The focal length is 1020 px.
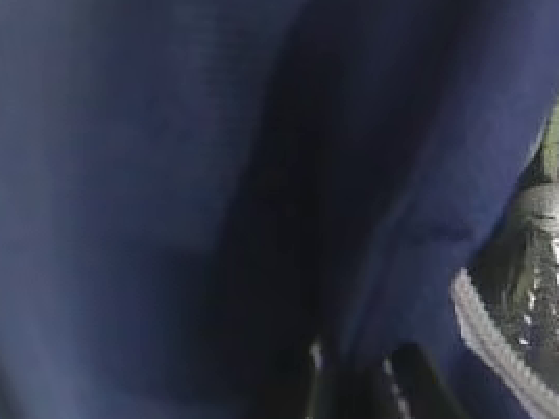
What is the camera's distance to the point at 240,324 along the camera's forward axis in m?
0.129

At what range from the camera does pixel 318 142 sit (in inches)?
4.76

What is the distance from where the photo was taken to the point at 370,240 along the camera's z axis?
0.115m

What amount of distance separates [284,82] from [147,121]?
0.017 m

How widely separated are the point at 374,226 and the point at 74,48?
3.9 centimetres

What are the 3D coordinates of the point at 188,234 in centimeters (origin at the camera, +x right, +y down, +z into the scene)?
(-1.1, 0.3, 12.5)

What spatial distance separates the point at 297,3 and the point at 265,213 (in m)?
0.026

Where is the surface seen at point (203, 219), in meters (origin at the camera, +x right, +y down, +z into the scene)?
(-0.009, 0.001, 0.125)

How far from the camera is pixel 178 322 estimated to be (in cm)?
12.8

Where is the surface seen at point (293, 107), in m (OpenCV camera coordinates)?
(0.002, -0.012, 0.122)

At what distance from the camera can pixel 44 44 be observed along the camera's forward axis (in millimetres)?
115

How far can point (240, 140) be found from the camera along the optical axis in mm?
123

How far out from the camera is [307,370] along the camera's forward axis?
0.108 meters

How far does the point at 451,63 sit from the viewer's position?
112 millimetres

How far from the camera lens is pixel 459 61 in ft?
0.367
